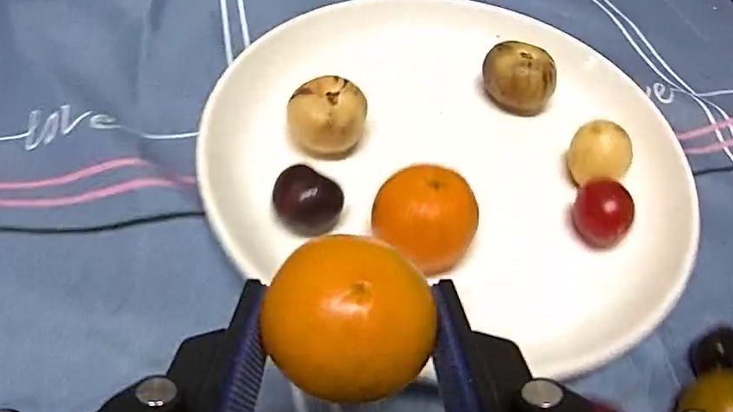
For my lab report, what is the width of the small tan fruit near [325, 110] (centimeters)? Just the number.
3.9
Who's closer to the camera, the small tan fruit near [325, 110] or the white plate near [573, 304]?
white plate
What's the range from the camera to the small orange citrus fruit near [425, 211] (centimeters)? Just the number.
20.9
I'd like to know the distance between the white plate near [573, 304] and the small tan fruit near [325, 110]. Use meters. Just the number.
0.149
